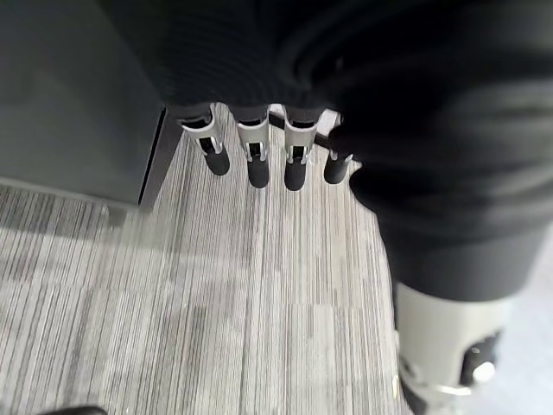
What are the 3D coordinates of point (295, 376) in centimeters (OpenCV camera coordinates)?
(3.4, 37.5, 67.1)

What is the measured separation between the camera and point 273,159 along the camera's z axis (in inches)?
31.72

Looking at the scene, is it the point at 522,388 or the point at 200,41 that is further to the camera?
the point at 522,388

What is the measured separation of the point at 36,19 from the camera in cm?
16.8

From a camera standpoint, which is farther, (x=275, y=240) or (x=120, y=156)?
(x=275, y=240)

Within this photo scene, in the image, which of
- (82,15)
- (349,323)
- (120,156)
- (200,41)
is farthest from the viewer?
(349,323)

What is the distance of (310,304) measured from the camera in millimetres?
746

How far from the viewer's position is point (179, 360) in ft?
1.789

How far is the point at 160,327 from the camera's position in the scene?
54.1 cm

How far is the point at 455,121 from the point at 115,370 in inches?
24.19

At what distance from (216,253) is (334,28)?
24.47 inches

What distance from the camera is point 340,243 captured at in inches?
34.06

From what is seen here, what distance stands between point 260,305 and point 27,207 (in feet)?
1.636

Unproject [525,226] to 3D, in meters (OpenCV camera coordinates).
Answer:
(0.060, 0.000, 0.065)

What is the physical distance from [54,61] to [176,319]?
19.06 inches

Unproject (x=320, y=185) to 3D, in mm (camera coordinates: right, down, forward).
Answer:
(127, -132, 882)

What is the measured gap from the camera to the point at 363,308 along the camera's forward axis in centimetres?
84.9

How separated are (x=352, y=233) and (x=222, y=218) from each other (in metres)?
0.454

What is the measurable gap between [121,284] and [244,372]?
32.5 centimetres

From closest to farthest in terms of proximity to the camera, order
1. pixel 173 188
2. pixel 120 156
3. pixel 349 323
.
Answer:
pixel 120 156 → pixel 173 188 → pixel 349 323

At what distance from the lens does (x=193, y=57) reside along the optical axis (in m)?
0.066

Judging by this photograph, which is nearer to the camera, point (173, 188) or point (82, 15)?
point (82, 15)

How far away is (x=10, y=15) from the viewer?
0.162m
